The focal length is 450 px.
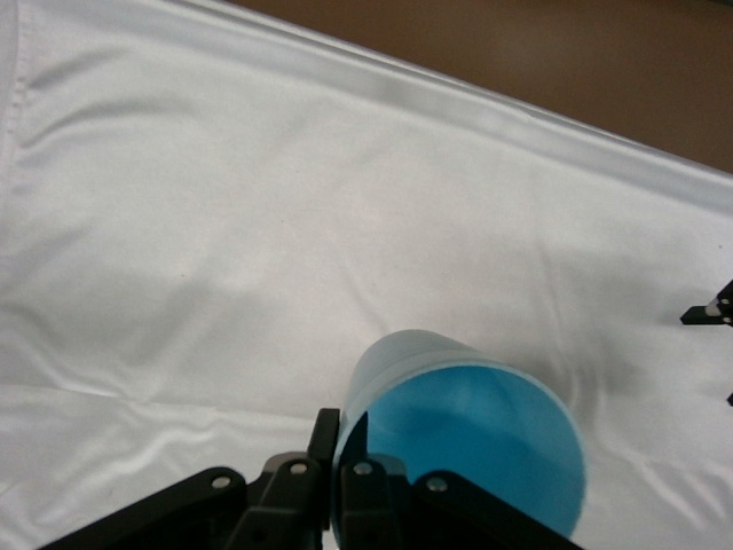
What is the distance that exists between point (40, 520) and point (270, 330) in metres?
0.26

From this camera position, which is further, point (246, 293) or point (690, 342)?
point (690, 342)

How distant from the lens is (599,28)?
44.4cm

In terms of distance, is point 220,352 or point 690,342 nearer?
point 220,352

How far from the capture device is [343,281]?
1.390 ft

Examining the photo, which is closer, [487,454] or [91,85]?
[487,454]

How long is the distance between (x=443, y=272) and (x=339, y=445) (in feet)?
1.06

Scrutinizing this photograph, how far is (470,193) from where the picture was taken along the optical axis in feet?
1.43

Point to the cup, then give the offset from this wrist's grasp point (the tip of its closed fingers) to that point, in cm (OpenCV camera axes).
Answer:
[465, 430], offset (5.2, 0.3, 2.7)

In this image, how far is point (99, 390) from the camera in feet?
1.30

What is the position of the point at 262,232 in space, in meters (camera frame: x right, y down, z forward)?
(-0.099, -0.044, 0.409)

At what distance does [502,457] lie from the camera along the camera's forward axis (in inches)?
6.69

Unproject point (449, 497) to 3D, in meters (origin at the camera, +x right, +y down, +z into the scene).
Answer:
(0.019, 0.052, 0.105)

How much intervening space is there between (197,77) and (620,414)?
543 millimetres

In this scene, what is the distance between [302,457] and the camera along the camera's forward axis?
0.12 metres

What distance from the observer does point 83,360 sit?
39.3cm

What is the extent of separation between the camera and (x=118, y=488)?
0.40 m

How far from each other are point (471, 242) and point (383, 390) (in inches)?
13.21
